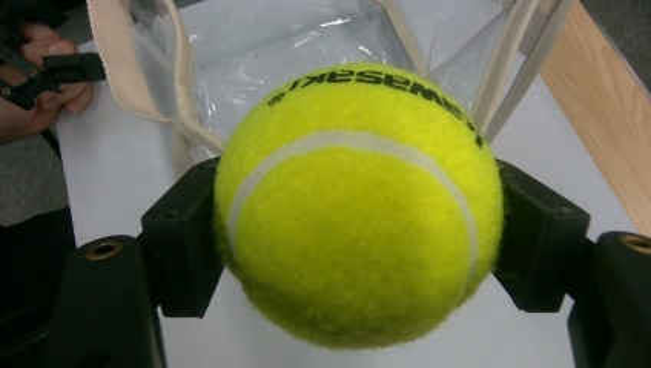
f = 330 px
- How long would a straight line from point <535, 198> to point <353, 52> be?
(A) 31.6 cm
(B) 21.2 cm
- (A)
- Depth to point <535, 198>, please.
(A) 7.5 cm
(B) 15.5 cm
- (A)
- Give me the depth of point <551, 350>.
(A) 44.2 cm
(B) 27.7 cm
- (B)
- Work out how far point <217, 51> is from the camera's viewpoint.
(A) 73.7 cm
(B) 147.0 cm
(C) 36.9 cm
- (C)
- Out of point <99, 74> and point <353, 52>, which is closer in?
(A) point <353, 52>
(B) point <99, 74>
- (B)
- how about point <360, 221>, is it farther than 4.4 cm from the camera
(A) Yes
(B) No
- (A)
